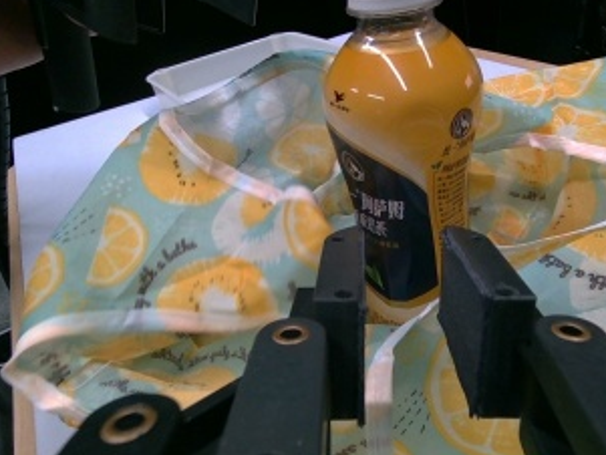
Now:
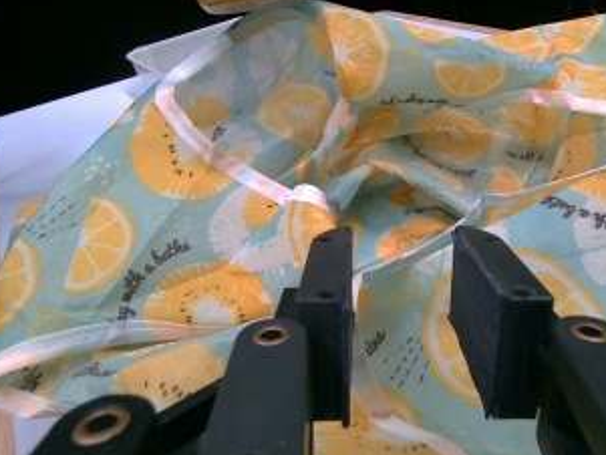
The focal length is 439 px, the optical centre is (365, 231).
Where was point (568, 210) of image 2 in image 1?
[565, 269]
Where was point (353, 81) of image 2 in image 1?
hidden
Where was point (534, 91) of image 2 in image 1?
[531, 135]
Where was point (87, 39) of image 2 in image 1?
[99, 48]
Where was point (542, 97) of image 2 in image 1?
[538, 141]
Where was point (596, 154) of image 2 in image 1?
[596, 202]
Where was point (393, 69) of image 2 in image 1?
hidden
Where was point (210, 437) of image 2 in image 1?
on the gripper
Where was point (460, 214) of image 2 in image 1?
hidden
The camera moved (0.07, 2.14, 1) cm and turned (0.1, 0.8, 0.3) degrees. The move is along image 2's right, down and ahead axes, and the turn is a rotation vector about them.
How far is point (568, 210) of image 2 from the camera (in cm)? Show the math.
Same point in image 1: (565, 269)
Lens distortion: small
With the camera's turn undone = (565, 269) rotated by (-0.1, -0.8, -0.3) degrees = (558, 269)
Disparity in y = 269 − 210 = 59 px
Pixels from centre = 269 − 231 = 38 px
Depth = (focal length × move down − pixels from centre × move ahead) / disparity = (439 × 2.14 − 38 × 1) / 59 = (939.46 − 38) / 59 = 901.46 / 59 = 15.3 cm
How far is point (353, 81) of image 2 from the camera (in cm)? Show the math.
Same point in image 1: hidden, so can't triangulate
Depth ≈ 23.0 cm
